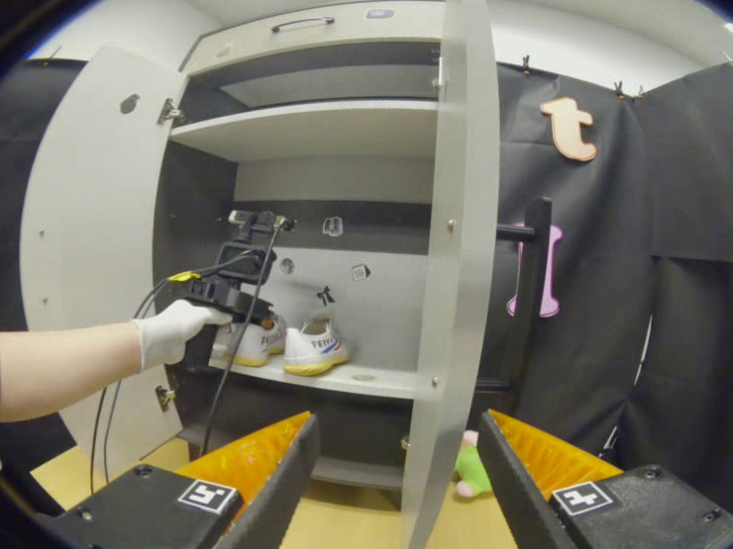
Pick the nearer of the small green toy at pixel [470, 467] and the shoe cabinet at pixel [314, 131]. The shoe cabinet.
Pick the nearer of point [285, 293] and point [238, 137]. Point [238, 137].
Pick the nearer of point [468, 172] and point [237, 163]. Point [468, 172].
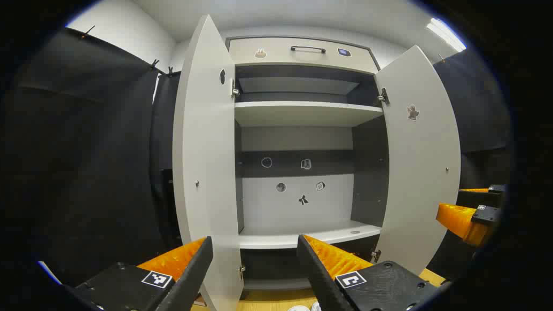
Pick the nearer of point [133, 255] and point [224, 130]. Point [224, 130].
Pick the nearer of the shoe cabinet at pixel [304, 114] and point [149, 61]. The shoe cabinet at pixel [304, 114].
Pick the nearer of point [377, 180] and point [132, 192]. Point [377, 180].
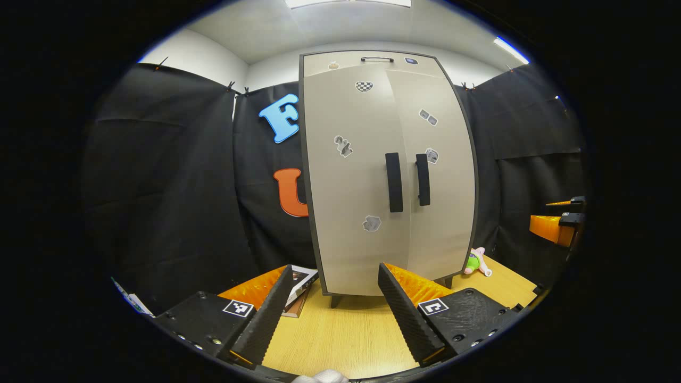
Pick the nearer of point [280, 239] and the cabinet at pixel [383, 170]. The cabinet at pixel [383, 170].
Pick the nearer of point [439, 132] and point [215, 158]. Point [439, 132].
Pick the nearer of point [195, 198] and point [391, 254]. Point [391, 254].
